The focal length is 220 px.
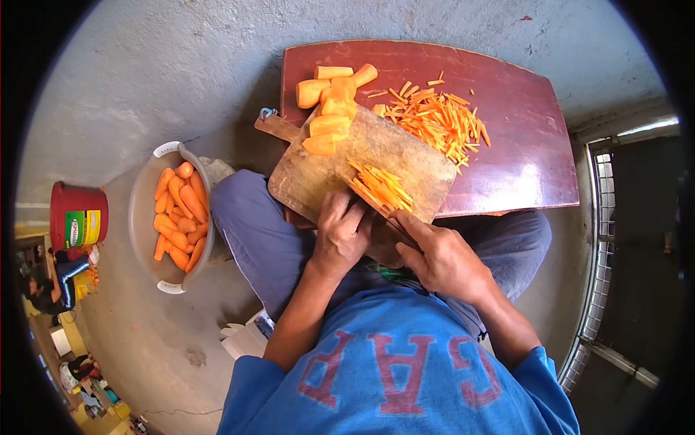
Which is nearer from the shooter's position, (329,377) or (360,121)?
(329,377)

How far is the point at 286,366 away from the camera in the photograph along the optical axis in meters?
0.306

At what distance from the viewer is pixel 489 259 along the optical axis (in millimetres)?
417

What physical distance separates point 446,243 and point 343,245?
14.2 centimetres

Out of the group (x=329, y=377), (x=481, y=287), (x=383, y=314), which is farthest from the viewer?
(x=383, y=314)

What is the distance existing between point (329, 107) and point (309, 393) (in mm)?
428

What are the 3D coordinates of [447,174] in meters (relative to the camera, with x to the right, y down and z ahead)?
(0.174, -0.101, 0.386)

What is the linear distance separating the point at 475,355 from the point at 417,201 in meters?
0.274

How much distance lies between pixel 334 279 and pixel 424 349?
179mm

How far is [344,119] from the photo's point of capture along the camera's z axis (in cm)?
36.3

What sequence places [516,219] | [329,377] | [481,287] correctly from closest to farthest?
1. [329,377]
2. [481,287]
3. [516,219]

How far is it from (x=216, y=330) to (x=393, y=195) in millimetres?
1105

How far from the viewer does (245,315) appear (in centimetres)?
89.1

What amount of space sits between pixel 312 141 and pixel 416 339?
0.358 metres

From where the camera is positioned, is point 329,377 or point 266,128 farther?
point 266,128

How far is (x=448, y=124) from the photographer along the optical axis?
1.220ft

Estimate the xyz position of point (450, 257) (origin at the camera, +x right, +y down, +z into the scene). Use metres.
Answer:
(0.115, 0.036, 0.251)

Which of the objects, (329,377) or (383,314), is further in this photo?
(383,314)

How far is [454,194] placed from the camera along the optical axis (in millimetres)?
421

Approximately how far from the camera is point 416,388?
183 millimetres

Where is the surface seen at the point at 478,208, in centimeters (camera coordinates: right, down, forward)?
(26.5, -4.2, 42.6)

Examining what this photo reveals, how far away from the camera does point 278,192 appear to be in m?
0.381

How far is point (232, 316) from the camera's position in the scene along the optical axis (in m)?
0.890
